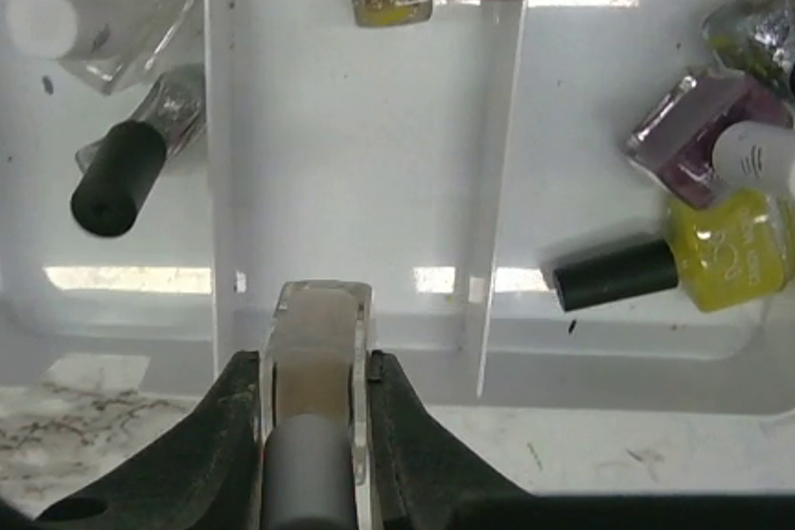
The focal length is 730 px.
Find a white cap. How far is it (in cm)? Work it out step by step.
Location: (775, 161)
Edge pixels: (778, 194), (790, 129)
Apparent span = √((790 - 778)² + (194 - 129)²) = 66 px
Real span ≈ 1.6 cm
Depth = focal length × real span / apparent span = 730 × 1.6 / 66 = 17.7 cm
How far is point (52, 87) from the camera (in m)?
0.22
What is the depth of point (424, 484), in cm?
8.0
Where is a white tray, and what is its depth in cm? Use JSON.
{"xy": [424, 164], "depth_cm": 22.7}
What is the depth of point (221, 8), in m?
0.20
